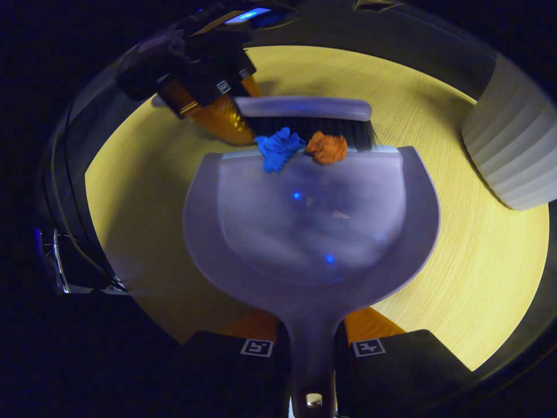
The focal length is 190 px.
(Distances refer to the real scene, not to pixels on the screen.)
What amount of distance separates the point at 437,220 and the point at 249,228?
0.142 metres

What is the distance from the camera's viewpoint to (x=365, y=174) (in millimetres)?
143

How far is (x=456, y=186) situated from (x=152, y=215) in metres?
0.343

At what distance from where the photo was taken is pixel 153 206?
19.6cm

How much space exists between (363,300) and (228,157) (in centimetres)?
18.1

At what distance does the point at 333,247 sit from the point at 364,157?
93mm

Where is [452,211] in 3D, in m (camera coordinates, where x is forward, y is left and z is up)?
(0.115, -0.158, -0.001)

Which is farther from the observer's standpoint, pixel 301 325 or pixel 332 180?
pixel 332 180

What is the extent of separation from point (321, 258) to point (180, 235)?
0.142m

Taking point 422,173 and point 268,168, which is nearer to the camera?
point 422,173

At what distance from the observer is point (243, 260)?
146mm

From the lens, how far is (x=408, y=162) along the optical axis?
0.128 m

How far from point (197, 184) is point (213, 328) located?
150mm

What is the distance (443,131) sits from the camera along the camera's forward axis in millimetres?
144

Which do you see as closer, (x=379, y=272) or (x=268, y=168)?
(x=379, y=272)

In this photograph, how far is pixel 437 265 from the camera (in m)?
0.105

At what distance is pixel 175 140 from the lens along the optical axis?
22.7 centimetres

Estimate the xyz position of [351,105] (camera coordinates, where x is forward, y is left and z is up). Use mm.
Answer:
(119, -54, 96)

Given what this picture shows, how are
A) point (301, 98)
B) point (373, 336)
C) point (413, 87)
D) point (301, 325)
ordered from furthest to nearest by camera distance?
point (413, 87), point (301, 98), point (301, 325), point (373, 336)

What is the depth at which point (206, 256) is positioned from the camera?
122mm

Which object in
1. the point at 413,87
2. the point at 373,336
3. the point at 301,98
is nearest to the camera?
the point at 373,336

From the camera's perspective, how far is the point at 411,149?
12.5cm

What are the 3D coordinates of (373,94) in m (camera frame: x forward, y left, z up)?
(0.182, -0.120, 0.181)
